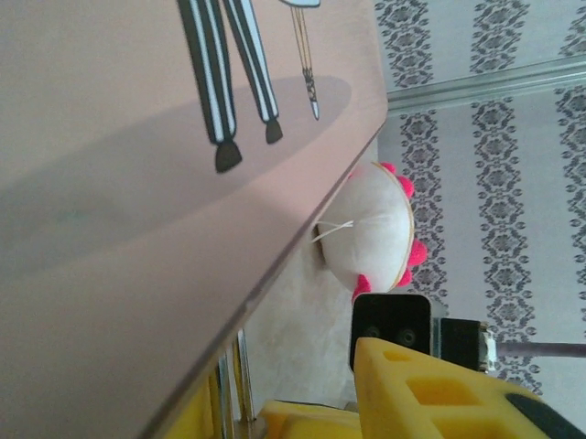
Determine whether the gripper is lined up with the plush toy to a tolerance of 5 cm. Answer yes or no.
No
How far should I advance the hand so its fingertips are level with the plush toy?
Roughly 18.0 cm
